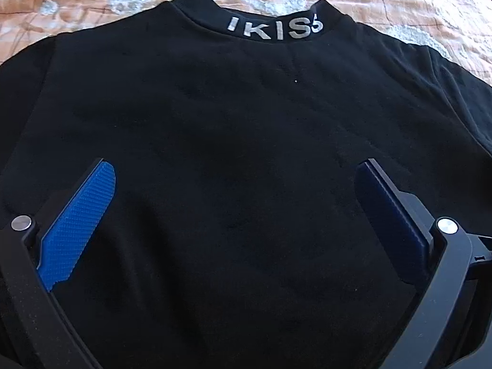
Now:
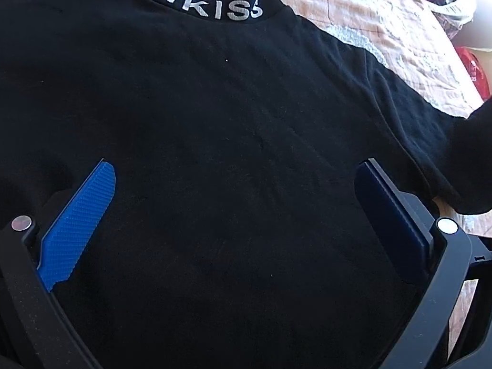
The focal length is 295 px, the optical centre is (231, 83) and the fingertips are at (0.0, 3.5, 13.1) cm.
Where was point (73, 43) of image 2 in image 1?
[142, 85]
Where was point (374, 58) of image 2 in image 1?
[437, 54]
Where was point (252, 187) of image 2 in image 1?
[335, 204]
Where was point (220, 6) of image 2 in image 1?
[280, 27]
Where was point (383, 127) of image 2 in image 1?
[457, 124]
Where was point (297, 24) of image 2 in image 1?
[359, 32]
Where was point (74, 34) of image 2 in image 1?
[142, 76]
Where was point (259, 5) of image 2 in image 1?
[318, 19]
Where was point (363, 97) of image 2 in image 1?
[435, 97]
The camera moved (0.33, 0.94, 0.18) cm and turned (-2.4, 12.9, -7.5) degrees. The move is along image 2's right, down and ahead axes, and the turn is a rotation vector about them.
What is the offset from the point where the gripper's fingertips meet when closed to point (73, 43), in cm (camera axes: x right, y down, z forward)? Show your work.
Same point in image 1: (142, 85)
Lens distortion: too large to triangulate
Depth ≈ 17.9 cm
Right of the camera ≈ -10.8 cm
Down from the camera ≈ -2.7 cm
Offset = (right, down, depth) - fingertips = (-10.8, -2.7, 17.9) - (0.0, 3.5, 13.1) = (-10.8, -6.2, 4.8) cm
Between the fingers? no
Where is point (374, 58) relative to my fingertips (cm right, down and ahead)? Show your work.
Same point in image 1: (437, 54)
Lens distortion: too large to triangulate
Depth ≈ 30.5 cm
Right of the camera ≈ 16.1 cm
Down from the camera ≈ -2.7 cm
Offset = (right, down, depth) - fingertips = (16.1, -2.7, 30.5) - (0.0, 3.5, 13.1) = (16.1, -6.2, 17.4) cm
Between the fingers? no
